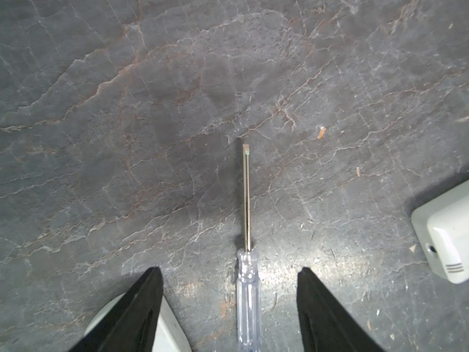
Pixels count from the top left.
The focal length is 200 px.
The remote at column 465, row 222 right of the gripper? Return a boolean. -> True
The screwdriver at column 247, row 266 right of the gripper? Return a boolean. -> True
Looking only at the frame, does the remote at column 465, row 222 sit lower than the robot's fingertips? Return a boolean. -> False.
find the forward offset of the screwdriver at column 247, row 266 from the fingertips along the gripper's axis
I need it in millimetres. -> Roughly 33 millimetres.
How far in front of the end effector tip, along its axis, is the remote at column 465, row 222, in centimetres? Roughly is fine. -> Roughly 4 centimetres.
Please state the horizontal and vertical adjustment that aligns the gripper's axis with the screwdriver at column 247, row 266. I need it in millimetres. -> Right by 15 millimetres, then down by 32 millimetres.
